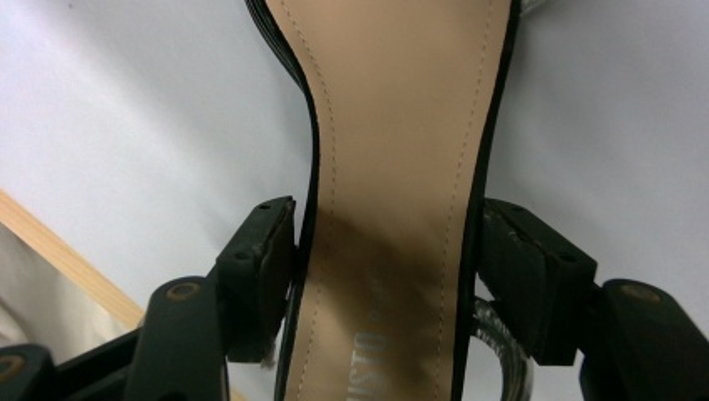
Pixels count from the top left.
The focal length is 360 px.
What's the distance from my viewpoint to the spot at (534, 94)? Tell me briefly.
Approximately 12.4 centimeters.
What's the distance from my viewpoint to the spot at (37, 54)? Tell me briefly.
Approximately 13.4 centimeters.
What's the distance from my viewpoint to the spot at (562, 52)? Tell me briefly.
Approximately 12.0 centimeters.
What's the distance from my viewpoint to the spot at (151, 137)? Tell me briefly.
Approximately 13.9 centimeters.
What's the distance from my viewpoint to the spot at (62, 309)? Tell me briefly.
Approximately 17.1 centimeters.
